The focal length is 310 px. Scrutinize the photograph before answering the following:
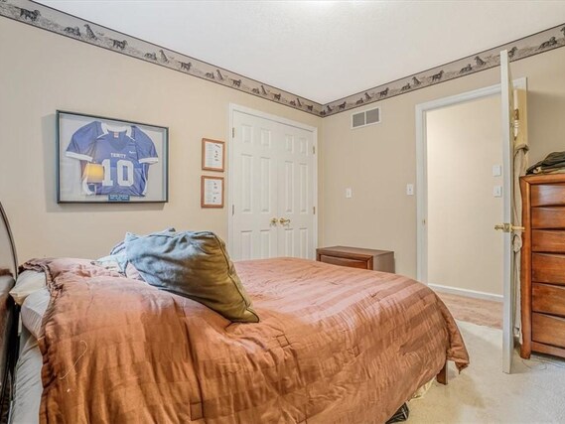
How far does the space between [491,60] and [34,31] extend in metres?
3.70

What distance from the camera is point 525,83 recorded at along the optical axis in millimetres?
2677

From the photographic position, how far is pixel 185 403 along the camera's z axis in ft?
2.57

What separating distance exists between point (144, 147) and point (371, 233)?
8.72ft

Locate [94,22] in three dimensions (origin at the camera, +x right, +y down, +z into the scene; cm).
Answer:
(-146, -147, 232)

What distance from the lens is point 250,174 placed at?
3.40 m

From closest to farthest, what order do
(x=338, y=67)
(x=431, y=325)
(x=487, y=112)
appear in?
(x=431, y=325) → (x=338, y=67) → (x=487, y=112)

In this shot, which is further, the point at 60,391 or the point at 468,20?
the point at 468,20

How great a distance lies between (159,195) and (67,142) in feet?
2.55

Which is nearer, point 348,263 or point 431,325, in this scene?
point 431,325

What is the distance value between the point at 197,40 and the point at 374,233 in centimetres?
275

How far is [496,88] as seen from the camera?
9.27 feet

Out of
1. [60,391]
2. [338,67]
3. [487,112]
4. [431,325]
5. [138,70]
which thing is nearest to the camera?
[60,391]

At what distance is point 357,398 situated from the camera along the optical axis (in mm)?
1199

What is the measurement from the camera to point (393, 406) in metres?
1.37

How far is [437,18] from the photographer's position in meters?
2.33

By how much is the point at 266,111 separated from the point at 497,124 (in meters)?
2.84

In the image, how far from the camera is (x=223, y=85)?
3.16 m

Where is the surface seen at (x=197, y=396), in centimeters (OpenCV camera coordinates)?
(-23, 49, 81)

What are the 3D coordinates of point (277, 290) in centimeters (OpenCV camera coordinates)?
(-3, 40, 157)

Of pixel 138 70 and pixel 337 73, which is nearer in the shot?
pixel 138 70

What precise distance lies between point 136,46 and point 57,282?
7.61 feet

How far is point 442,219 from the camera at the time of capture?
171 inches
